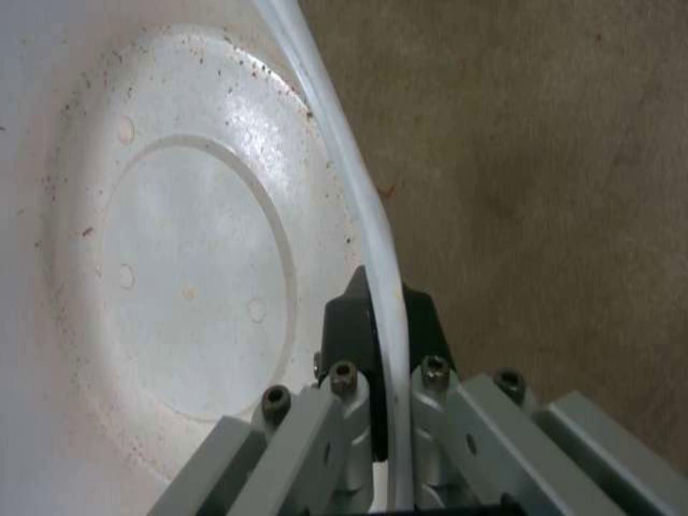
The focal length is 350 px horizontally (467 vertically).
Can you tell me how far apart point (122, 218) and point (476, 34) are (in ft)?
1.96

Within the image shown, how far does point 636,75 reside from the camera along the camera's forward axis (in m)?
0.53

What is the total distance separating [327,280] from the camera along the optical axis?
17.6 cm

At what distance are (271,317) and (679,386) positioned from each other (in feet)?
2.54

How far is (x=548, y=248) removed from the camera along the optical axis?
63.2 centimetres

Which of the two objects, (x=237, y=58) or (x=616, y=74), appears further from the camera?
(x=616, y=74)

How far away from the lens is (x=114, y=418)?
0.685 ft

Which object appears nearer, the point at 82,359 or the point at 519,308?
the point at 82,359

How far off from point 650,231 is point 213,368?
0.69 m

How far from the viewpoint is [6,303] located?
187 mm

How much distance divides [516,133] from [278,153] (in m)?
0.57

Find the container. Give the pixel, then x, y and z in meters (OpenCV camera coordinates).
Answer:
(179,287), at (-0.092, 0.011, 0.194)

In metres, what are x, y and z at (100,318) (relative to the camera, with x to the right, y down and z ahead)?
(-0.144, 0.026, 0.205)

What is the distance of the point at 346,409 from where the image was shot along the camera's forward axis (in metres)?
0.09

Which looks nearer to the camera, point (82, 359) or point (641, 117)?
point (82, 359)

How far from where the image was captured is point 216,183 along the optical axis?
0.18m

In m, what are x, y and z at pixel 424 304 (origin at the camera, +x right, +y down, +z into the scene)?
(0.027, 0.011, 0.115)

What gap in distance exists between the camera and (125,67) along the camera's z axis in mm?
175
